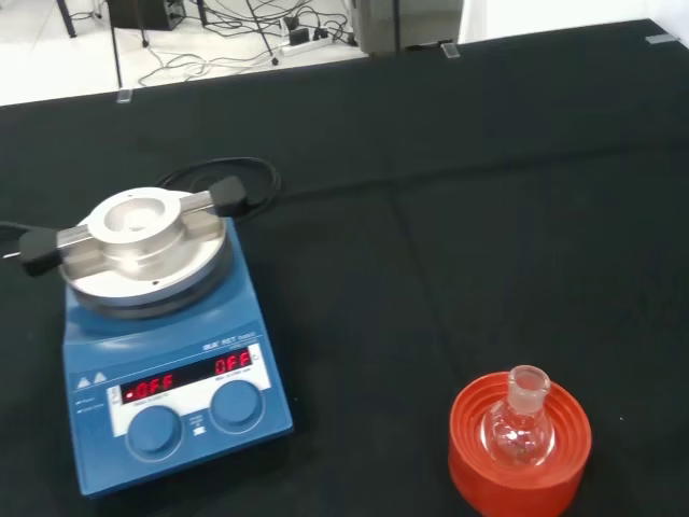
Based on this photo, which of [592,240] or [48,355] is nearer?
[48,355]

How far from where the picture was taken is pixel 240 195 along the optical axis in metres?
0.58

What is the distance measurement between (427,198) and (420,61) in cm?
35.1

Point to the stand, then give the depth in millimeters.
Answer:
(520,469), 452 millimeters

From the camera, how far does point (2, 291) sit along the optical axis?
678 millimetres

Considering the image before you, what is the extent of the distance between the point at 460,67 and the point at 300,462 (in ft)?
2.25

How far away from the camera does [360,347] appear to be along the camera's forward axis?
0.59 meters

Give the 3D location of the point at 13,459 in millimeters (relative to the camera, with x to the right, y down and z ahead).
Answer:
(-265, 159, 527)

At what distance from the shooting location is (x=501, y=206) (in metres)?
0.73

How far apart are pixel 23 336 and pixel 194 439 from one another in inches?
9.56

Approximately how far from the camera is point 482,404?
48.6cm

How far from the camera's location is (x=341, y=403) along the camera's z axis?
0.55 meters

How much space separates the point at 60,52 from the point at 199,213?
2964 mm

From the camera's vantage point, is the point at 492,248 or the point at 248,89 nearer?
the point at 492,248

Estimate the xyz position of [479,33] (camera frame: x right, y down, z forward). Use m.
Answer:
(0.342, -0.586, 1.718)

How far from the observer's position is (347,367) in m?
0.57

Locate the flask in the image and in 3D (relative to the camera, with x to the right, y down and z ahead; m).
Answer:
(518, 427), at (0.116, 0.114, 0.448)

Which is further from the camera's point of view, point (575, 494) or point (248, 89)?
point (248, 89)

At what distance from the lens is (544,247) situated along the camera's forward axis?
2.214 ft
